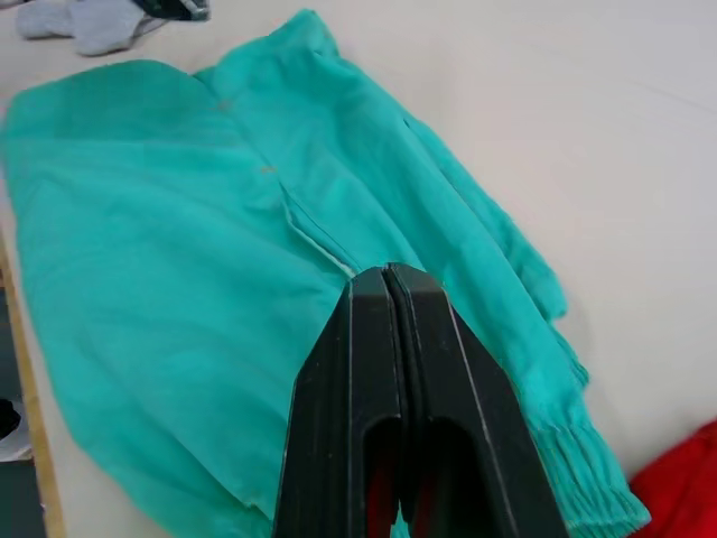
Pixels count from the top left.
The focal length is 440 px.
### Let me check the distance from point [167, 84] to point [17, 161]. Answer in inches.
4.1 in.

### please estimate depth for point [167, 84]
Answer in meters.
0.298 m.

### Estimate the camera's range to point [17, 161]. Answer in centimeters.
25.9 cm.

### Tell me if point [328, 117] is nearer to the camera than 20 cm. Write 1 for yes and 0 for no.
0

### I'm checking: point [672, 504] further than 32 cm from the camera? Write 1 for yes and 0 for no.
0

